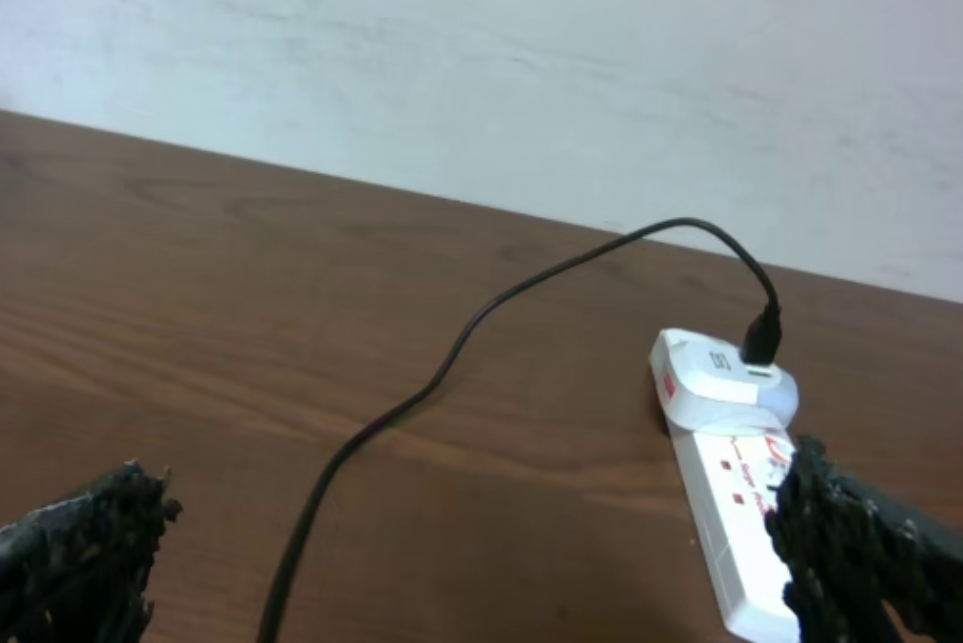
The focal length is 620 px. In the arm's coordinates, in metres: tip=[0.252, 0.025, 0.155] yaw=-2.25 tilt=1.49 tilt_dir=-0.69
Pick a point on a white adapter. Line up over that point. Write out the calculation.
White adapter: pixel (729, 401)
Spot straight below the gripper: below the picture
Offset right in the picture ≈ 0.157 m
Offset up in the picture ≈ 0.190 m
Picture right, in the arm's axes = (cos(yaw), sin(yaw)) = (cos(-2.25), sin(-2.25)) = (-0.628, -0.778)
Picture up, in the arm's axes = (-sin(yaw), cos(yaw)) = (0.778, -0.628)
Move = offset right × picture right + offset up × picture up = 0.157 × (-0.628, -0.778) + 0.190 × (0.778, -0.628) = (0.049, -0.241) m
Goal = tip + move = (0.252, 0.025) + (0.049, -0.241) = (0.301, -0.216) m
Distance to move = √(0.049² + (-0.241)²) = 0.246 m
Lined up before moving (within 0.02 m)? 0.246 ≥ 0.02, so no
